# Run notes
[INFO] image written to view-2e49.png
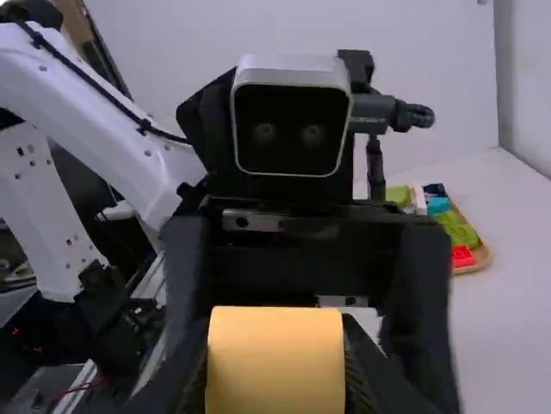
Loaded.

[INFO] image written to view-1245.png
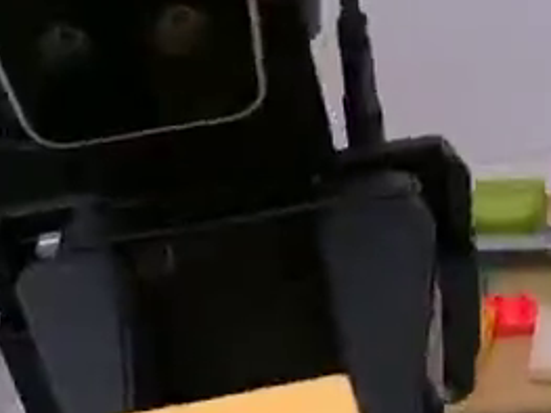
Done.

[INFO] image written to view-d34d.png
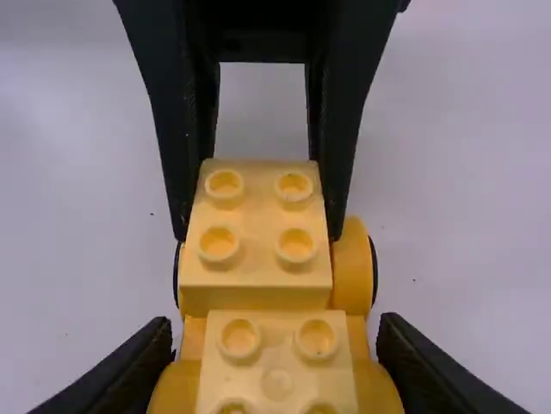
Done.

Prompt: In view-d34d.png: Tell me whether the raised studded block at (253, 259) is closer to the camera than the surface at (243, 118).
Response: Yes.

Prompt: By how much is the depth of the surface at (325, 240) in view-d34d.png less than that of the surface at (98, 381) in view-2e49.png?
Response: 0.373 meters.

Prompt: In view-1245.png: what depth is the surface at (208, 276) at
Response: Approx. 0.160 meters.

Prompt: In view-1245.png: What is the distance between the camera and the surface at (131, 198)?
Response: Approx. 0.171 meters.

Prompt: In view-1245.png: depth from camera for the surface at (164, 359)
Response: Approx. 0.168 meters.

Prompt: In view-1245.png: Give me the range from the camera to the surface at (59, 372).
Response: Approx. 0.132 meters.

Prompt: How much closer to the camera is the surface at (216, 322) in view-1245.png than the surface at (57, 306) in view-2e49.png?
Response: 0.225 meters.

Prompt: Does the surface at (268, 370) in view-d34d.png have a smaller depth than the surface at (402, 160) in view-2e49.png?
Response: Yes.

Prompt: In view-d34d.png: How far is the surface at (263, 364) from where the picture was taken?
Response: Approx. 0.068 meters.

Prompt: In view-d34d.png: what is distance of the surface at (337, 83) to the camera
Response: Approx. 0.077 meters.

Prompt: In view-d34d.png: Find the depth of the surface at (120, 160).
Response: Approx. 0.164 meters.

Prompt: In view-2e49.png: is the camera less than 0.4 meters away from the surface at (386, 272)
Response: Yes.

